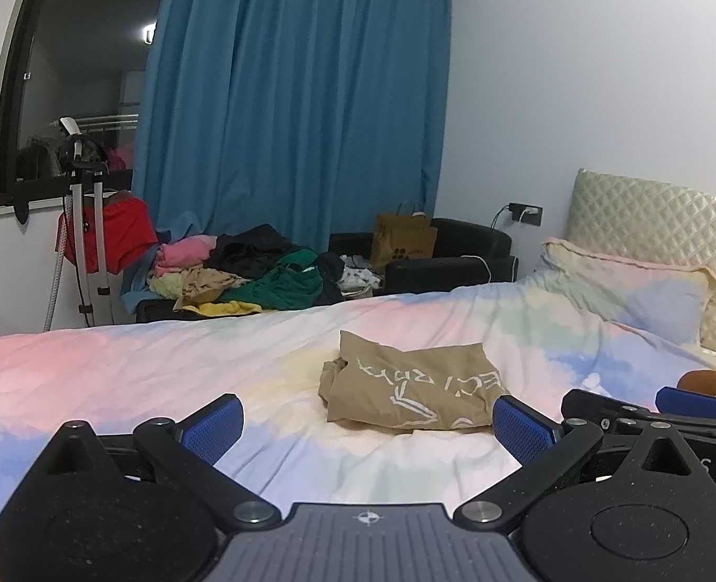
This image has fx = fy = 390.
Operator: Which object, the spot at pixel (409, 464) or the spot at pixel (426, 323), has more distance to the camera? Tell me briefly.
Robot: I think the spot at pixel (426, 323).
Operator: Point to a quilted headboard.
Robot: (677, 223)
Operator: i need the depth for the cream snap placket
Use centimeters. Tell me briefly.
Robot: I can't see the cream snap placket here.
Operator: Locate a pastel sheet and estimate the distance from the camera (centimeters).
Robot: (103, 370), 47.8 centimeters
